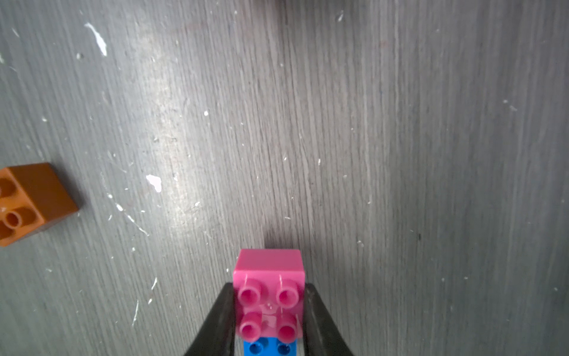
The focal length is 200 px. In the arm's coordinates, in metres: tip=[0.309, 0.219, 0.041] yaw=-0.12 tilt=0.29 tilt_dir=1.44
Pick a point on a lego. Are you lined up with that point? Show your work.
Lego: at (269, 271)
Where the gripper would land: (277, 292)
Offset right in the image ≈ -0.003 m
Offset up in the image ≈ 0.015 m
Image right, in the arm's axes = (cos(yaw), sin(yaw)) = (cos(-0.12), sin(-0.12)) = (0.993, -0.120)
Image up, in the arm's axes = (-sin(yaw), cos(yaw)) = (0.120, 0.993)
Move = offset right · image right + offset up · image up = -0.003 · (0.993, -0.120) + 0.015 · (0.120, 0.993) = (-0.001, 0.015) m
Target = tip + move = (0.309, 0.219) + (-0.001, 0.015) = (0.308, 0.234) m
Length of the move = √((-0.001)² + 0.015²) = 0.015 m
Lined up (within 0.02 m)? 0.015 < 0.02, so yes
